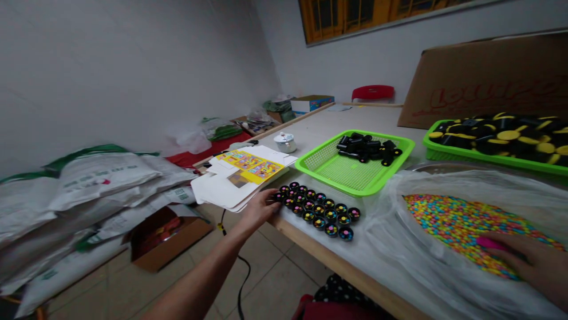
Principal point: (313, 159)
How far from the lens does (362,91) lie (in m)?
1.538

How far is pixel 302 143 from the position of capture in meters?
0.723

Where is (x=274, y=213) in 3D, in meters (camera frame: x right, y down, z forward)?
(-0.105, 0.192, 0.383)

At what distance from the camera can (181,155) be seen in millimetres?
1365

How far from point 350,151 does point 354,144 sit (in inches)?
1.51

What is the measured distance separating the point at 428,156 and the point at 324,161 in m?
0.358

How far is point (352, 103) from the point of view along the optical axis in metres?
1.211

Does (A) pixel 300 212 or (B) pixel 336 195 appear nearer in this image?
(A) pixel 300 212

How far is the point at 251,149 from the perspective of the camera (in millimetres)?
610

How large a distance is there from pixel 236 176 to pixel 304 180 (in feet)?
0.718

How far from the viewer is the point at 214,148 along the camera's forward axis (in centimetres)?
152.9

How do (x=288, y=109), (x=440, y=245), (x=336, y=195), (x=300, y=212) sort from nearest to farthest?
(x=440, y=245) → (x=300, y=212) → (x=336, y=195) → (x=288, y=109)

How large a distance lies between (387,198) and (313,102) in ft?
5.355

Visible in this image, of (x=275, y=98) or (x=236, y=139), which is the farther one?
(x=275, y=98)

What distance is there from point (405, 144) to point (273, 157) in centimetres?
44.6

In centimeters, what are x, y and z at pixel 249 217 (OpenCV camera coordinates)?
(-13.8, 16.3, 30.6)

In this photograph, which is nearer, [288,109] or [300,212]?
[300,212]

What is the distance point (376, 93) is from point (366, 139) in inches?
54.22

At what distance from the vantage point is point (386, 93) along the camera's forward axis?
148.9cm

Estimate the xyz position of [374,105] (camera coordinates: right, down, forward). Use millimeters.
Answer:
(476, -575, 1120)

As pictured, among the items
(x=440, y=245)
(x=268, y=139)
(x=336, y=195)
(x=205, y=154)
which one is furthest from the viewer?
(x=205, y=154)

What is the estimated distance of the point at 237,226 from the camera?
0.288 m

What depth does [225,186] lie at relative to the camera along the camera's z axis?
424 millimetres
